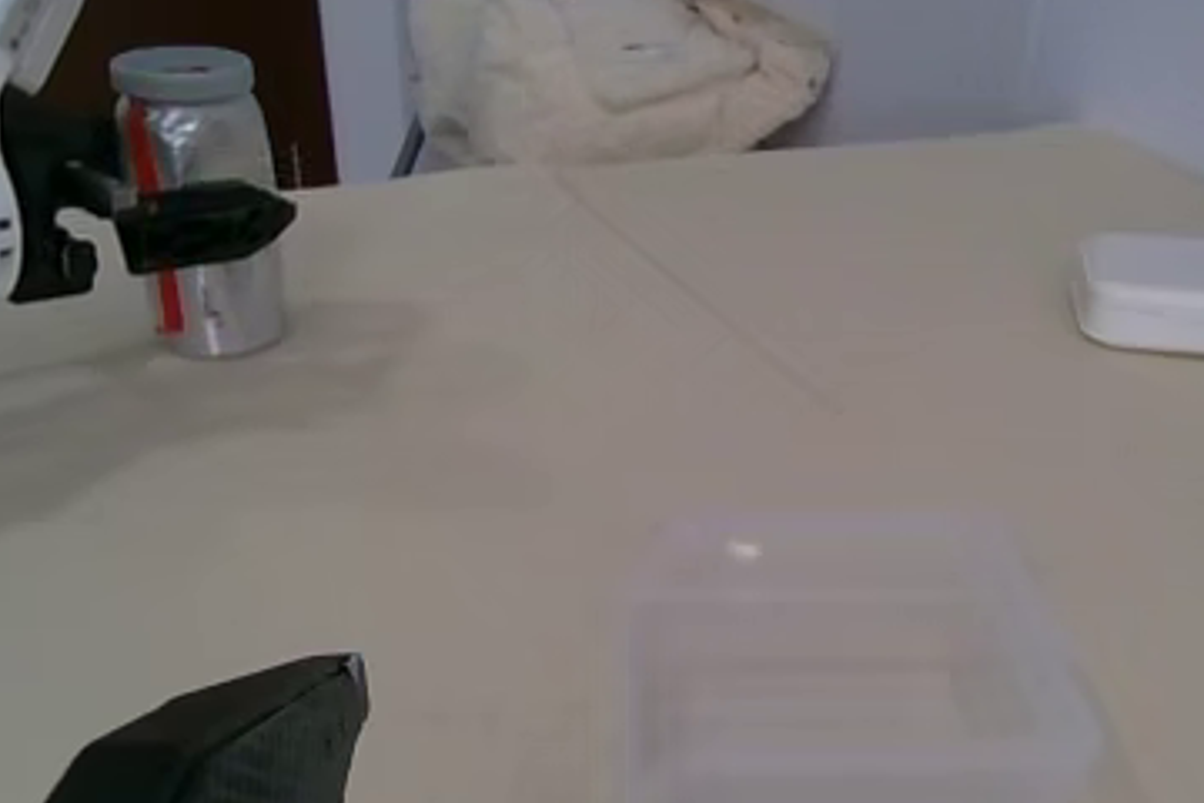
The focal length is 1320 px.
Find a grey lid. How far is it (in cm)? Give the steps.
Location: (185, 75)
Opposite edges: (112, 75), (252, 75)
Size in the image = 252 − 112 = 140 px
True size ≈ 4.8 cm
Distance from the camera = focal length × true size ÷ size in the image = 1320 × 4.8 ÷ 140 = 45.3 cm
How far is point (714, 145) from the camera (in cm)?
118.1
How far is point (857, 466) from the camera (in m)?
0.471
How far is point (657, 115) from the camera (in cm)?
115.8
